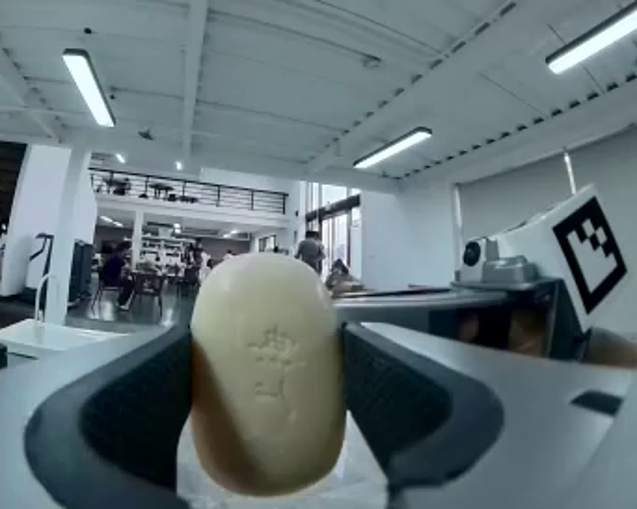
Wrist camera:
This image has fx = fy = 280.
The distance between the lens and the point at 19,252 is 2.64 m.
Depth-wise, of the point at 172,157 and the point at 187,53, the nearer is the point at 187,53.
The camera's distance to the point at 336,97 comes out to 2.46 m.
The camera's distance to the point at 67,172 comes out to 2.71 m.
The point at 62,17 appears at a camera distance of 1.01 m.
